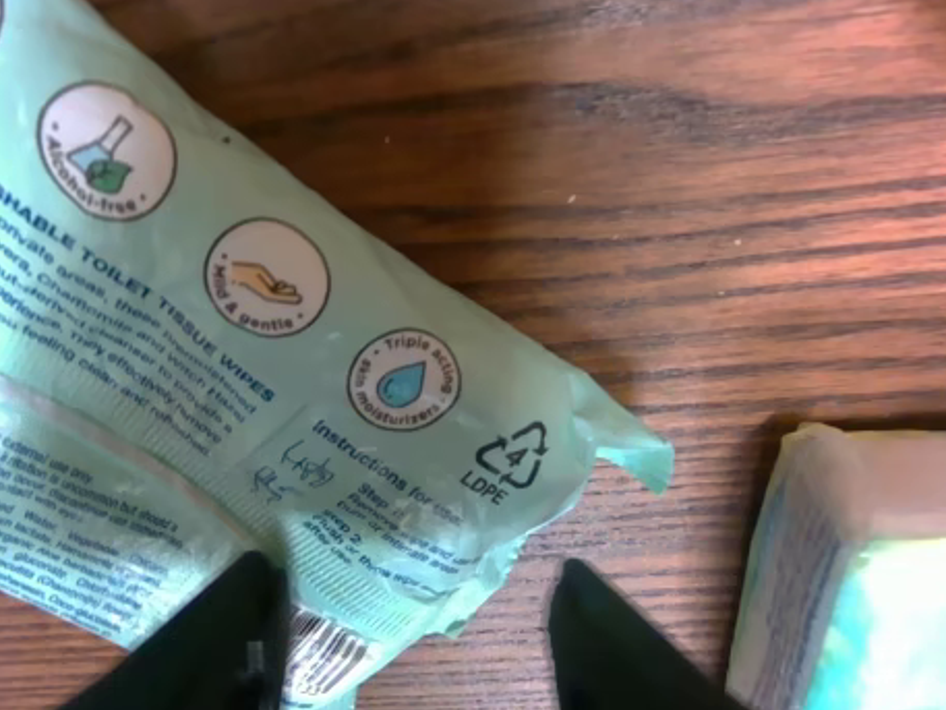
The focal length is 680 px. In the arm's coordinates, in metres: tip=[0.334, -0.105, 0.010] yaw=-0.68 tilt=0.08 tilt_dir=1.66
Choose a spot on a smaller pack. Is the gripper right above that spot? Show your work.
Smaller pack: pixel (907, 568)
Spot straight below the gripper: (405, 589)
Gap right in the picture ~ 0.059 m
Gap up in the picture ~ 0.014 m
Picture right, in the arm's axes = (cos(yaw), sin(yaw)) = (cos(-0.68), sin(-0.68)) = (0.778, -0.629)
Picture up, in the arm's axes = (-sin(yaw), cos(yaw)) = (0.629, 0.778)
Move = gap right * picture right + gap up * picture up = 0.059 * (0.778, -0.629) + 0.014 * (0.629, 0.778) = (0.055, -0.026) m
New position = tip + move = (0.334, -0.105) + (0.055, -0.026) = (0.389, -0.131) m
Distance to move = sqrt(0.055**2 + (-0.026)**2) = 0.061 m
Lined up (within 0.02 m)? 0.061 >= 0.02, so no
